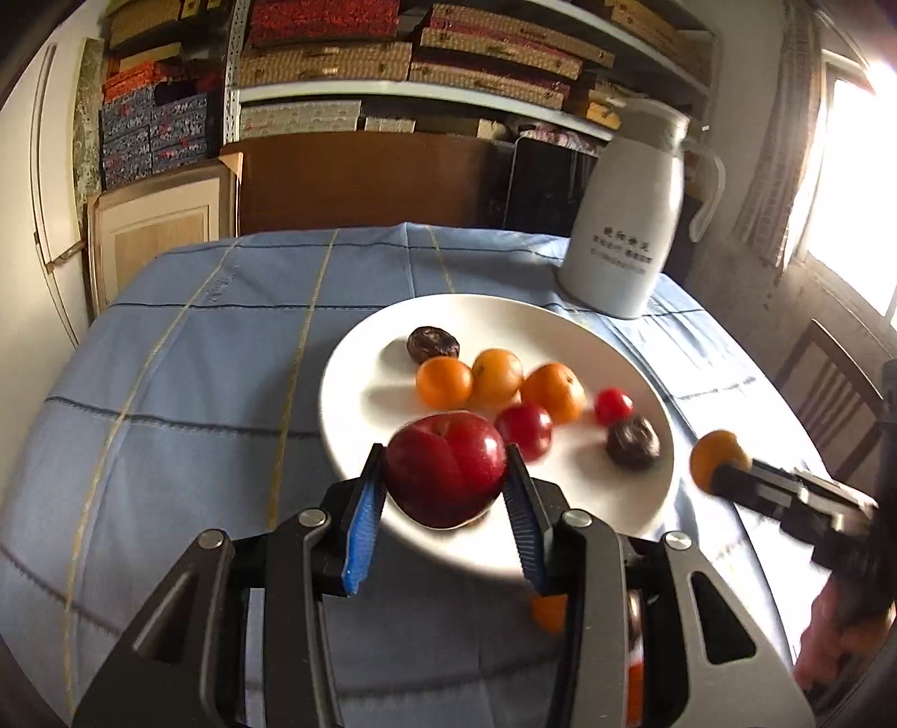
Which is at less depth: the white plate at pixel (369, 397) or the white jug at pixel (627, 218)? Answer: The white plate.
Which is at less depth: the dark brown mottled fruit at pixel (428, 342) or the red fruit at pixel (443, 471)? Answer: The red fruit.
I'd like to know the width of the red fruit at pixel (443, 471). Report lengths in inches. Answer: 1.5in.
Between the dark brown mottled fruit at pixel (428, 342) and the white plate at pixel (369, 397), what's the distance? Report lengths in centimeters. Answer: 6.4cm.
